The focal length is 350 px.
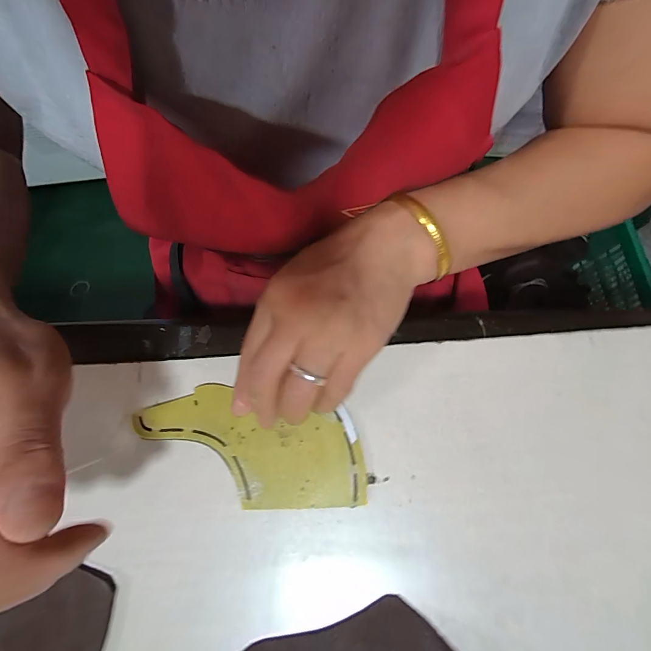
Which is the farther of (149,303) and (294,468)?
(149,303)

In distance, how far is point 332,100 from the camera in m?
0.167

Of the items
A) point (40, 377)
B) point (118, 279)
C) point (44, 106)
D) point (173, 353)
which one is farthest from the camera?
point (118, 279)

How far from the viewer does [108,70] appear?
0.148 metres

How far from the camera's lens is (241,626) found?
20.2cm

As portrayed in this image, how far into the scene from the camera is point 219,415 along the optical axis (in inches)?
9.13

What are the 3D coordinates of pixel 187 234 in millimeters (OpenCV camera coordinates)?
(-78, -51, 198)

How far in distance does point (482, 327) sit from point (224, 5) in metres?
0.237

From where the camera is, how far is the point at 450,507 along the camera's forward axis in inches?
8.67

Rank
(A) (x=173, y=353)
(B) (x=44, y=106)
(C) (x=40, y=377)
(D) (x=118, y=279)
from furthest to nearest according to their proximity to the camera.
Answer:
1. (D) (x=118, y=279)
2. (A) (x=173, y=353)
3. (B) (x=44, y=106)
4. (C) (x=40, y=377)

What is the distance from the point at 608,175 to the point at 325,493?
0.880 ft

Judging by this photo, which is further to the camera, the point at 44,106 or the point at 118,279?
the point at 118,279

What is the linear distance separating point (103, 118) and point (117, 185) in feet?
0.113

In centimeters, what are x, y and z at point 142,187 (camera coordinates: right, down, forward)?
(-9.5, -7.1, 18.1)

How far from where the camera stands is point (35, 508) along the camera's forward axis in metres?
0.115

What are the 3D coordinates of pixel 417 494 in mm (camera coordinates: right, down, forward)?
(58, 107, 223)

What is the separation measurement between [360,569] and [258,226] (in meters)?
0.207

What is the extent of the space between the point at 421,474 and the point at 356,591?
0.078 m

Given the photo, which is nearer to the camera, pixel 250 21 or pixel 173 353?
pixel 250 21

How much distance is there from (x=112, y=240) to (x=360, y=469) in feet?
3.441

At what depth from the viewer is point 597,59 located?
191 millimetres

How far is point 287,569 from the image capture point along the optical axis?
21.1 cm

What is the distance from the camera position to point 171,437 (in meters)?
0.226
